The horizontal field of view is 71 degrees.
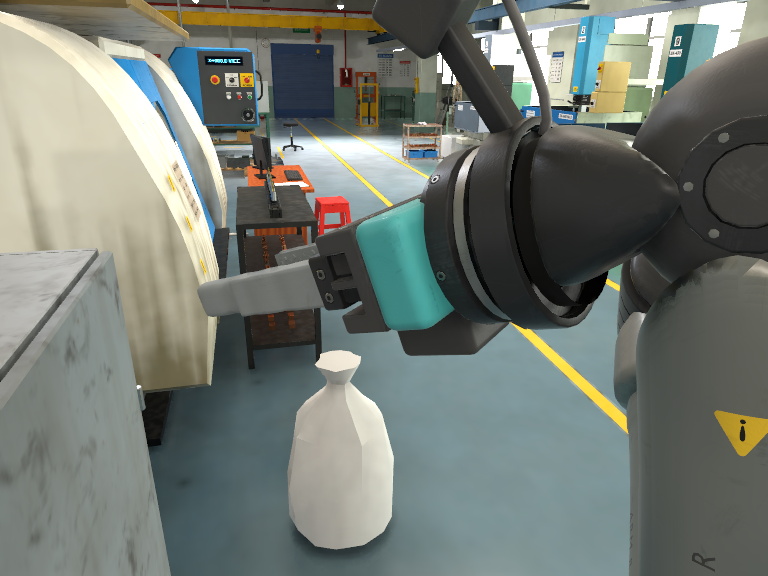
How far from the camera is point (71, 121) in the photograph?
1716 millimetres

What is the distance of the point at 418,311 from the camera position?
175 millimetres

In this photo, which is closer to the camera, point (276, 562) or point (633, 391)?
point (633, 391)

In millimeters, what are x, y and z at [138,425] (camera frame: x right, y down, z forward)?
(-369, 206, 809)

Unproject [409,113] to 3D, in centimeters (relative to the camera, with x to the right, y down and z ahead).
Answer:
(98.5, -674.1, 2082.2)

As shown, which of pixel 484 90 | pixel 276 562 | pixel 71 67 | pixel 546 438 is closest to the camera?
pixel 484 90

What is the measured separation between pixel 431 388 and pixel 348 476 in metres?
1.21

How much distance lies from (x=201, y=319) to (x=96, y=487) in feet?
4.96

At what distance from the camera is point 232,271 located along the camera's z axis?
4.57 meters

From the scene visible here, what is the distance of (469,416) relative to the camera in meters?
2.68

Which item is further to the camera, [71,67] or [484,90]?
[71,67]

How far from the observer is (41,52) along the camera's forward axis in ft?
5.35

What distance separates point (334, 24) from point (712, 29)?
47.298ft

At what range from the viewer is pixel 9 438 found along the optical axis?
40.5 cm

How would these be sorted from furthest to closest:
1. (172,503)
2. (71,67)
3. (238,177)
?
(238,177), (172,503), (71,67)

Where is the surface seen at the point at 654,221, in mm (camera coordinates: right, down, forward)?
(64, -16, 127)

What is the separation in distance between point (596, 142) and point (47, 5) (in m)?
2.10

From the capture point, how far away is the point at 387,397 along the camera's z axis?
2.82 metres

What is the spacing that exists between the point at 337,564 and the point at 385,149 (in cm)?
1095.6

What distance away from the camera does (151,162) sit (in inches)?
72.28

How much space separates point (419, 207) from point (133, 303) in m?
2.02

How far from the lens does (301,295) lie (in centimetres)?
21.7
